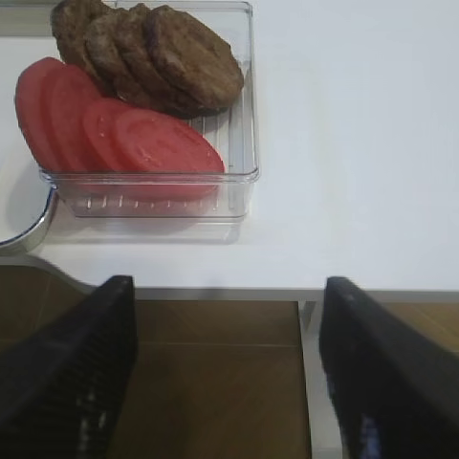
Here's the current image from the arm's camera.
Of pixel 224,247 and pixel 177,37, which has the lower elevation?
Pixel 224,247
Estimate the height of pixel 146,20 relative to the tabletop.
2.5 inches
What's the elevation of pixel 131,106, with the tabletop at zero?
1.3 inches
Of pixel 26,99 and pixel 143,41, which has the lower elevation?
Pixel 143,41
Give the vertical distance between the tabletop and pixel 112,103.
1.7 inches
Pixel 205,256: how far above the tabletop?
0.0 inches
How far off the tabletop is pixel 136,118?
1.6 inches
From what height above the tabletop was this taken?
10.5 inches
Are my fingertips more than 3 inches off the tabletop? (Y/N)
Y
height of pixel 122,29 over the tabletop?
2.5 inches
